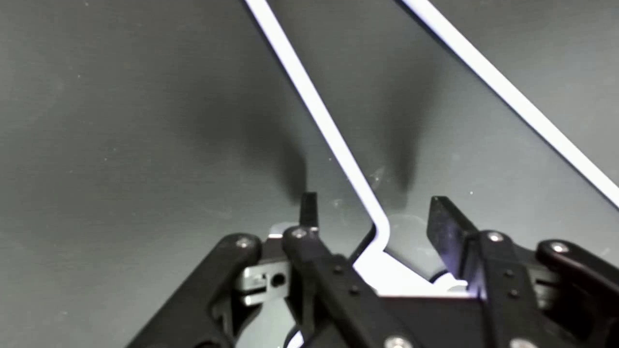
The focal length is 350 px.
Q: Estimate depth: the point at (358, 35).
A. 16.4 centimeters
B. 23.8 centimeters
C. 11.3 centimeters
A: A
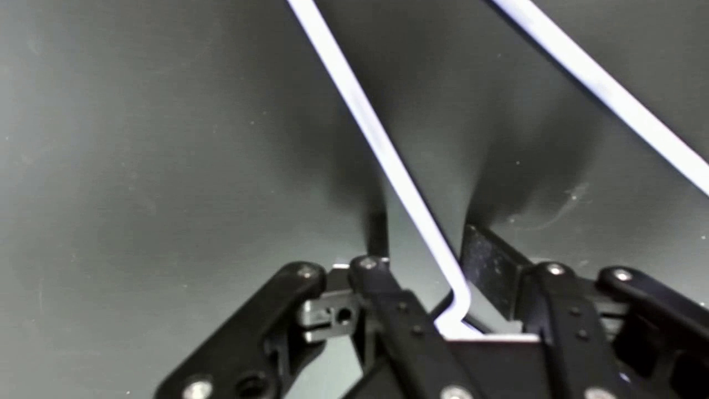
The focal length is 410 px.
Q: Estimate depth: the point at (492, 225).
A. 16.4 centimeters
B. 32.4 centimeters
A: A
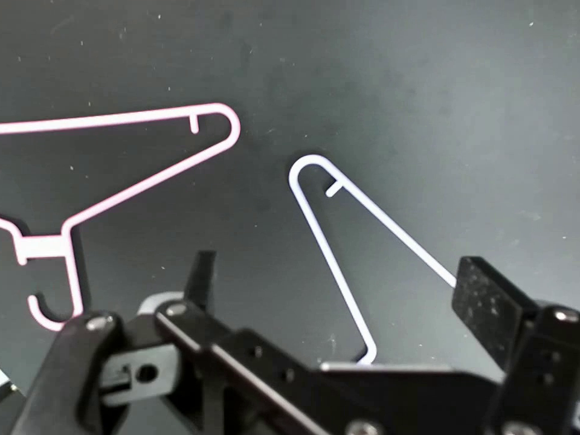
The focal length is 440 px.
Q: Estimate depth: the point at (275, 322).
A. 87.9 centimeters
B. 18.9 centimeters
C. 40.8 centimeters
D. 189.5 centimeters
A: C
